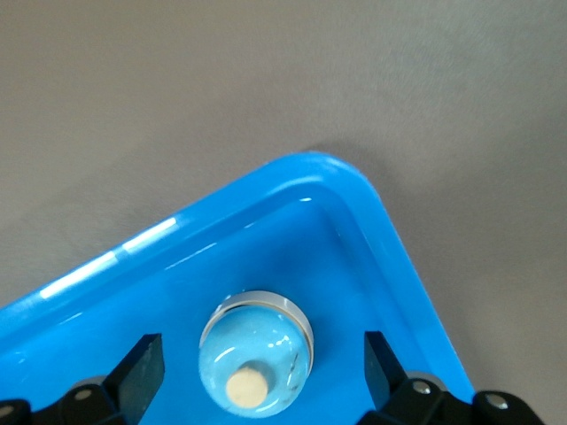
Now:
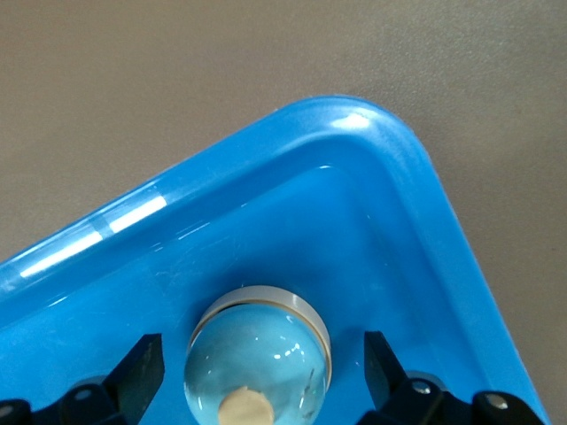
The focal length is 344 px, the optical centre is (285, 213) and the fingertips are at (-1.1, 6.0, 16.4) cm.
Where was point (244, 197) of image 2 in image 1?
[241, 224]
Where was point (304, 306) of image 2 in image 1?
[291, 306]
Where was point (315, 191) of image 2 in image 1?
[298, 217]
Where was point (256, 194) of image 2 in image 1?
[251, 221]
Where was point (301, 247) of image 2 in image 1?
[287, 259]
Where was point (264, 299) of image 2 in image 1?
[260, 302]
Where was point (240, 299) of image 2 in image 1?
[242, 302]
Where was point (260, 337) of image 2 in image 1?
[257, 331]
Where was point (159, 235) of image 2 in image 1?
[172, 256]
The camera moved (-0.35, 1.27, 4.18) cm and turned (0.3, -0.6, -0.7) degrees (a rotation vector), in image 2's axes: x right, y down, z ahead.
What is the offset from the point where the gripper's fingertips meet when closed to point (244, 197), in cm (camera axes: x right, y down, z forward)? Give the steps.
In image 1: (241, 224)
Lens distortion: small
With the camera's turn undone = (241, 224) rotated by (-0.3, 0.6, 0.7) degrees = (245, 225)
Shift in y = 225 - 197 = 28 px
Pixels from centre = 225 - 213 = 12 px
Depth = (focal length * move down - pixels from centre * move ahead) / shift = (344 * 1.27 - 12 * 4.18) / 28 = (436.88 - 50.16) / 28 = 386.72 / 28 = 13.8 cm
Right of the camera = (x - centre x) * depth / focal length = (244 - 285) * 13.8 / 344 = -1.6 cm
Down from the camera = (y - centre y) * depth / focal length = (197 - 213) * 13.8 / 344 = -0.6 cm
Offset = (right, down, depth) - fingertips = (-1.6, -0.6, 13.8) - (-1.1, 6.0, 16.4) = (-0.5, -6.6, -2.6) cm
Is that point where the fingertips would close? no
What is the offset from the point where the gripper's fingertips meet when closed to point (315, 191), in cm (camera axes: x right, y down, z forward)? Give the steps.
In image 1: (298, 217)
Lens distortion: small
With the camera's turn undone = (298, 217) rotated by (-0.3, 0.6, 0.7) degrees = (302, 219)
Shift in y = 219 - 191 = 28 px
Pixels from centre = 219 - 213 = 6 px
Depth = (focal length * move down - pixels from centre * move ahead) / shift = (344 * 1.27 - 6 * 4.18) / 28 = (436.88 - 25.08) / 28 = 411.8 / 28 = 14.7 cm
Right of the camera = (x - centre x) * depth / focal length = (315 - 285) * 14.7 / 344 = 1.3 cm
Down from the camera = (y - centre y) * depth / focal length = (191 - 213) * 14.7 / 344 = -0.9 cm
Offset = (right, down, depth) - fingertips = (1.3, -0.9, 14.7) - (-1.1, 6.0, 16.4) = (2.4, -6.9, -1.7) cm
Is that point where the fingertips would close? no
